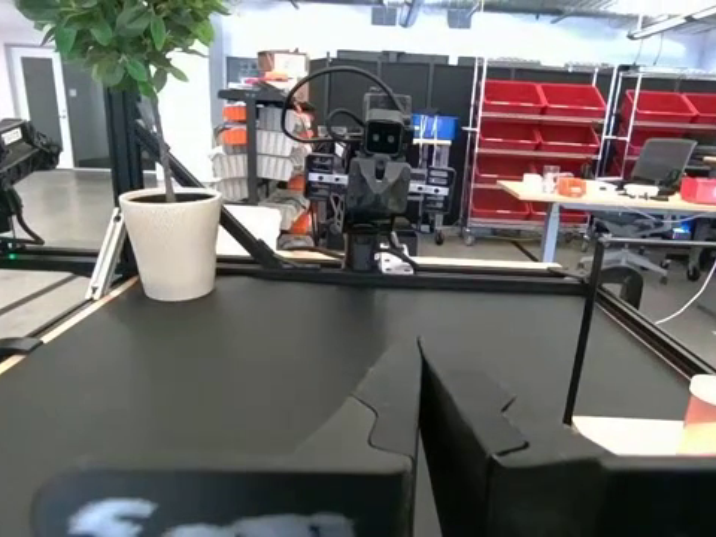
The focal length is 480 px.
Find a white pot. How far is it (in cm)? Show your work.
Position in the image: (172, 228)
Edge pixels: (133, 244), (215, 244)
Apparent span = 215 − 133 = 82 px
Real span ≈ 10.3 cm
Distance = focal length × real span / apparent span = 480 × 10.3 / 82 = 60.3 cm
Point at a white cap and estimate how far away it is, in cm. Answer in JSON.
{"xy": [715, 390], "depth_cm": 28.1}
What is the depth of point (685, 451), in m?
0.303
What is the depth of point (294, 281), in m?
0.755
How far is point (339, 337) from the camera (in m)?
0.574
